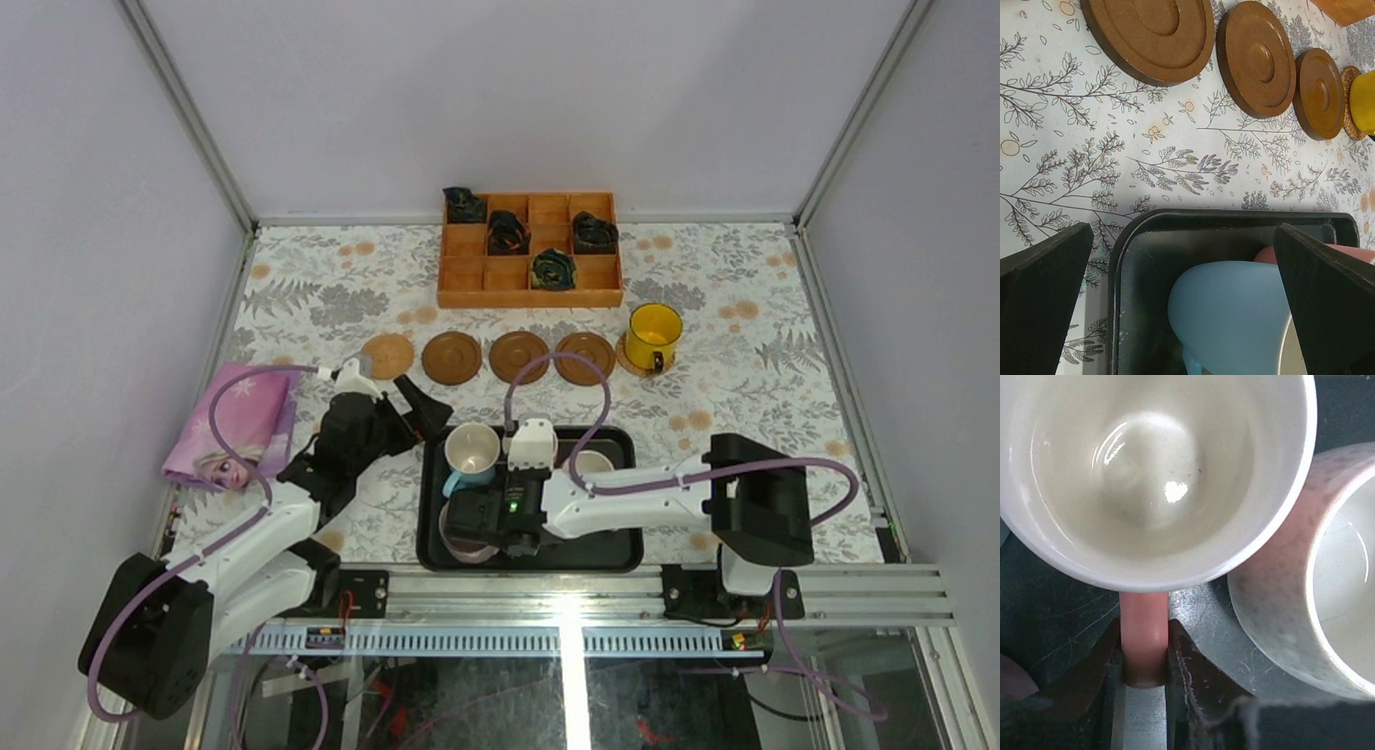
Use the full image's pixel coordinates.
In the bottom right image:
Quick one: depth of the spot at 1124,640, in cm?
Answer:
12.0
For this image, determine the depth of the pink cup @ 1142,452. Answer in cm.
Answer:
15.5
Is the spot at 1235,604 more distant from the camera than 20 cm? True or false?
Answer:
false
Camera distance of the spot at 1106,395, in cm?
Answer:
13.4
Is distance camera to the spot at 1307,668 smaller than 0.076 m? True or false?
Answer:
false
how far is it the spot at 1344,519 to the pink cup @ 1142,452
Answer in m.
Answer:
0.105
